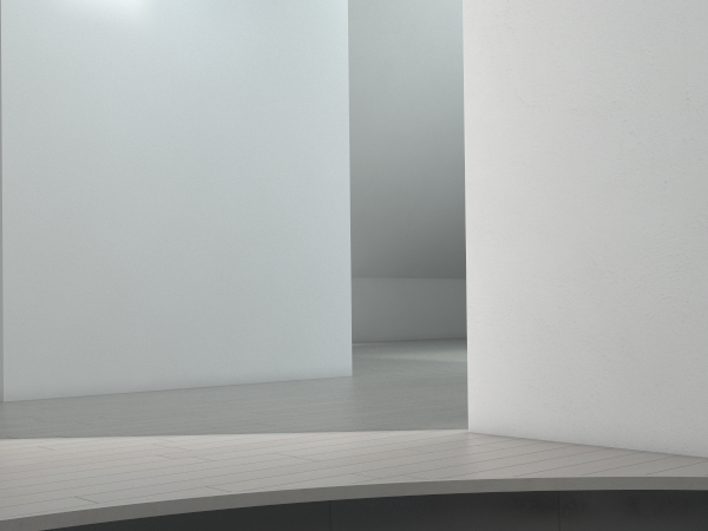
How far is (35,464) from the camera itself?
11.3 ft

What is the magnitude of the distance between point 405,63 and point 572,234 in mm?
7656

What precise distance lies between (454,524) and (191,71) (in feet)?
14.5

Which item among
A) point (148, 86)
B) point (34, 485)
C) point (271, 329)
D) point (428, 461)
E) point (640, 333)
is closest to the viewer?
point (34, 485)

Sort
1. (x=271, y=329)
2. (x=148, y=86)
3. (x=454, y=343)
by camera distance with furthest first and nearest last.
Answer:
(x=454, y=343) → (x=271, y=329) → (x=148, y=86)

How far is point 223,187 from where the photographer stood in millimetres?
6873

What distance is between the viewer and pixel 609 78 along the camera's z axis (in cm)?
375

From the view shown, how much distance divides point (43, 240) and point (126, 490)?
3352 millimetres

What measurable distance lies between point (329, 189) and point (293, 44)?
41.1 inches

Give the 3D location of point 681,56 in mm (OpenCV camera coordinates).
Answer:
(1099, -703, 3544)

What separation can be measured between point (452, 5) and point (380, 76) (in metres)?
1.06

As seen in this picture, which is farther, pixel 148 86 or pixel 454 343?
pixel 454 343

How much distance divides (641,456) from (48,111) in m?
4.03

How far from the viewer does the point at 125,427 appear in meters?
4.47

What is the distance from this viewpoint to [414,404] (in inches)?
212

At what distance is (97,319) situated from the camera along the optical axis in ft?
20.3

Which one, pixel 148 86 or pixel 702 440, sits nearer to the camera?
pixel 702 440

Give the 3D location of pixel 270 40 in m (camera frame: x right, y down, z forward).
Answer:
(-0.57, -1.54, 7.19)

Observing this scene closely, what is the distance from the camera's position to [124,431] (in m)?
4.33

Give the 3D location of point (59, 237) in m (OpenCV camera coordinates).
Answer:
(-1.71, -0.16, 6.05)

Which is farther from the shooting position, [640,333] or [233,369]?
[233,369]

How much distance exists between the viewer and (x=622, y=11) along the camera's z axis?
12.2 ft

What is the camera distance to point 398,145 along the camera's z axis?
12448 millimetres
